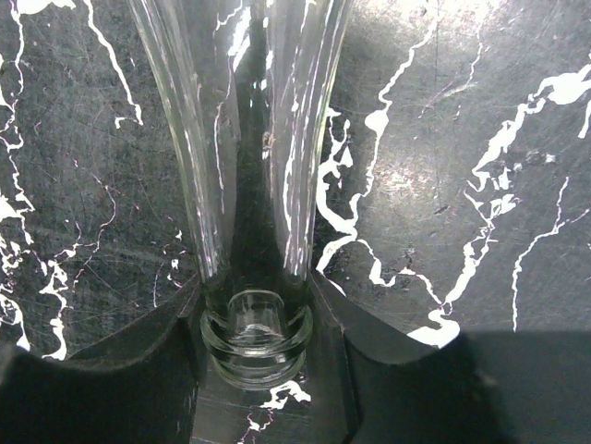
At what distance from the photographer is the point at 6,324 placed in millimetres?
176

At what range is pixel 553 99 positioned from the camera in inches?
5.07

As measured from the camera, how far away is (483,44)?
0.403ft

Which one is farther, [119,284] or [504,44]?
[119,284]

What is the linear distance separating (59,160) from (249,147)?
0.072 metres

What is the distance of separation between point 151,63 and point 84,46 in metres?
0.023

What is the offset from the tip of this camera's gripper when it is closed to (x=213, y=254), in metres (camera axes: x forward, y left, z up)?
(0.001, 0.017, 0.008)

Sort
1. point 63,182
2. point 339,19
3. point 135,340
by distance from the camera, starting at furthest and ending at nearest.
1. point 63,182
2. point 339,19
3. point 135,340

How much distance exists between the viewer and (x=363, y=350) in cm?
7.5

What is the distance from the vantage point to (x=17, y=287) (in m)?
0.167

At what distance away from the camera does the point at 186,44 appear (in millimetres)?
123

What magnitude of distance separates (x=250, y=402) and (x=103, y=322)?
0.258 ft

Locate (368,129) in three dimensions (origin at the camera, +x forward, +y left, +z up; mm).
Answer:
(134, -24, 30)

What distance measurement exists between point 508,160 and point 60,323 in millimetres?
193

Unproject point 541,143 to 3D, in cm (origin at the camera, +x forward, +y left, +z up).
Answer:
(13.4, -7.9, 2.5)

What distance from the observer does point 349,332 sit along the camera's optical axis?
0.282 feet

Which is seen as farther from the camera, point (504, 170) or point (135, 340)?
point (504, 170)

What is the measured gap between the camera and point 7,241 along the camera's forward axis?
0.515 feet

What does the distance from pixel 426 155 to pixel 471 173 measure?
0.017 metres

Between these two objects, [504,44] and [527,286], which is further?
[527,286]

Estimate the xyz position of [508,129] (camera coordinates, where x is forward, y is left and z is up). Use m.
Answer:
(0.133, -0.068, 0.029)

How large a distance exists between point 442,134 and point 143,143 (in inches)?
4.00

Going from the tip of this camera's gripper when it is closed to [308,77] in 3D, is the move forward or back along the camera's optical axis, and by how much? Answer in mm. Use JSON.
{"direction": "back", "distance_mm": 23}

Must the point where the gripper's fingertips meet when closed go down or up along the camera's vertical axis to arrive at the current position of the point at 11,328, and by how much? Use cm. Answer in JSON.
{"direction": "down", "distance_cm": 3.0}

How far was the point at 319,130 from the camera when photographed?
134 millimetres

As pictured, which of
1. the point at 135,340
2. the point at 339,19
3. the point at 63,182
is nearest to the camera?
the point at 135,340

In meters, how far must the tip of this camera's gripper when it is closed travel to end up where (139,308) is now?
0.060
